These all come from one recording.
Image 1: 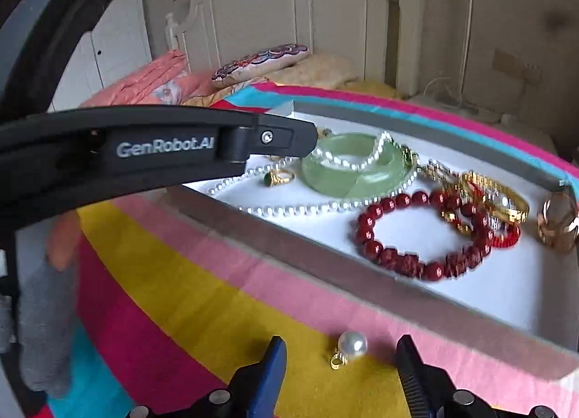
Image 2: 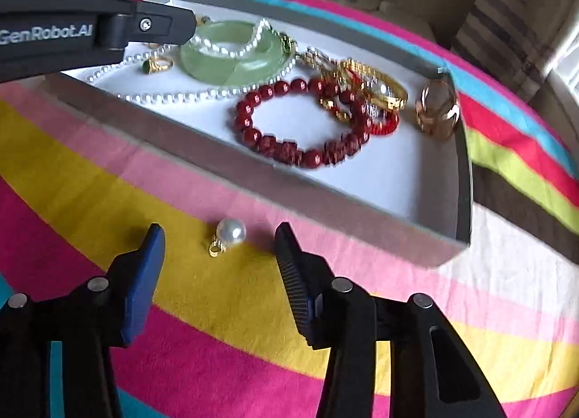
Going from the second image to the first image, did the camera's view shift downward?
no
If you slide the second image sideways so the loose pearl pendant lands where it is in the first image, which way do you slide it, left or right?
right
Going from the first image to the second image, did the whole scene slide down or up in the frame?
up
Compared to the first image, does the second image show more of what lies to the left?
no
